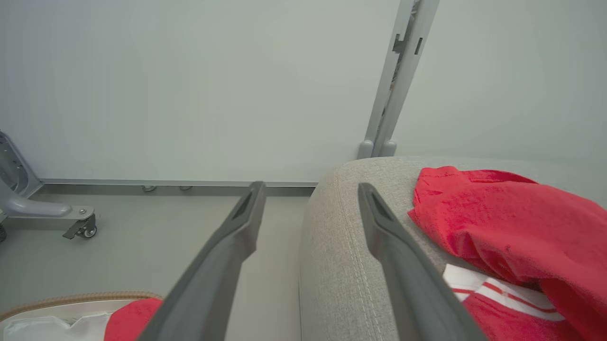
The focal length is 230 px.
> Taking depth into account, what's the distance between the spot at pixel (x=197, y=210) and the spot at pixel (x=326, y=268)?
I'd say 543 mm.
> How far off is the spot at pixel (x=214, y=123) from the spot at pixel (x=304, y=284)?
Close to 437 mm.
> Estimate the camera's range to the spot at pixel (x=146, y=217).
I'd estimate 657 mm.
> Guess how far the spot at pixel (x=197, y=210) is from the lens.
692 mm, roughly.
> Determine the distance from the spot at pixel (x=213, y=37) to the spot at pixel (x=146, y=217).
Just about 523 mm.
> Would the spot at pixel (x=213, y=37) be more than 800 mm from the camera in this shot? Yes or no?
no
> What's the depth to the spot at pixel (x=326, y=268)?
That's 270 mm.
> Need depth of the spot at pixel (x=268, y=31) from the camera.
Looks like 472 mm.
